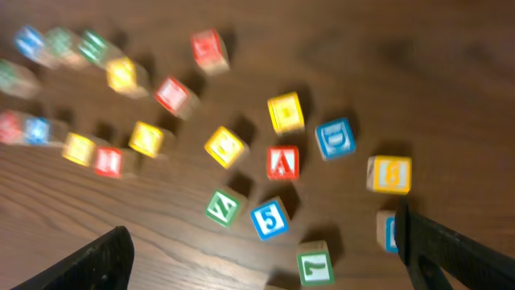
* **forward reach from the fingertips to the yellow cube at pixel (286,116):** 6.8 inches.
* **the yellow block at pixel (146,141) separation from fingertips:** 8.9 inches.
* **the red-framed cube at pixel (283,161) offset from gripper (L/R):** Right 1.0 inches.
* **the red-framed cube at pixel (283,161) distance along gripper axis:** 5.9 inches.
